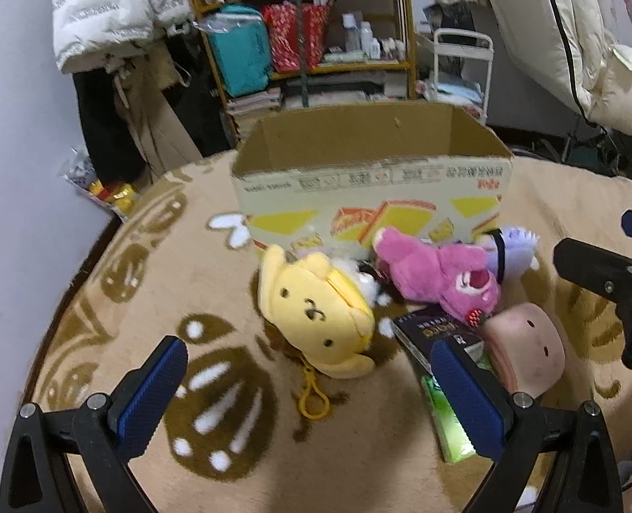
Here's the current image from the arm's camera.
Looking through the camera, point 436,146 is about 33.4 cm away.
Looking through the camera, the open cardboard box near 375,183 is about 21.6 cm away.
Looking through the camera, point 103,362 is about 24.8 cm away.
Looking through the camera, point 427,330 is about 20.1 cm away.
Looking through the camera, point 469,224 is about 25.2 cm away.
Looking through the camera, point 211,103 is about 97.1 cm away.
